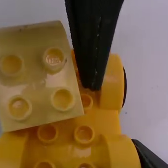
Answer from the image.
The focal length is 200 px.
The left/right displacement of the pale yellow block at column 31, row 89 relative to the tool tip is 1.3 centimeters left.
